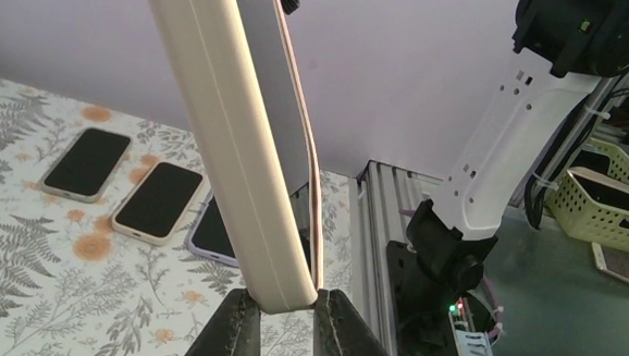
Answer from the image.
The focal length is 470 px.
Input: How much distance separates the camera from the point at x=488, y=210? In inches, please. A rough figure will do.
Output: roughly 19 inches
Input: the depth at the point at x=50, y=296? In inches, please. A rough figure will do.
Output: roughly 18 inches
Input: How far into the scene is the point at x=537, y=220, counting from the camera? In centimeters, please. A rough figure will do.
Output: roughly 86 centimeters
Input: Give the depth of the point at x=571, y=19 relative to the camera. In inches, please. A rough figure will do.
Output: roughly 15 inches
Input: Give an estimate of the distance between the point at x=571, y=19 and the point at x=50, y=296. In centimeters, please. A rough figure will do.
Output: roughly 54 centimeters
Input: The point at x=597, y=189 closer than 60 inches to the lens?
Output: yes
